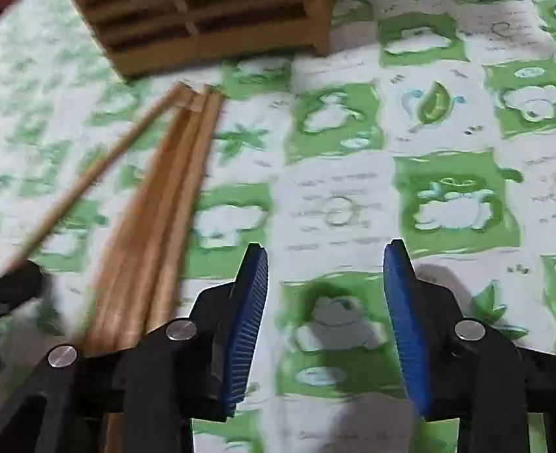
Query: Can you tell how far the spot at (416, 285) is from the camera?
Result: 9.7 cm.
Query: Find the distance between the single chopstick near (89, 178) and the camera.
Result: 20.7 cm.
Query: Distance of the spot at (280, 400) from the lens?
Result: 12.6 cm.
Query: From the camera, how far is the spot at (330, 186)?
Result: 15.8 cm.
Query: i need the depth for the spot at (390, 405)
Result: 11.5 cm.
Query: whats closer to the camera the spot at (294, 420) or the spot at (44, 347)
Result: The spot at (294, 420).
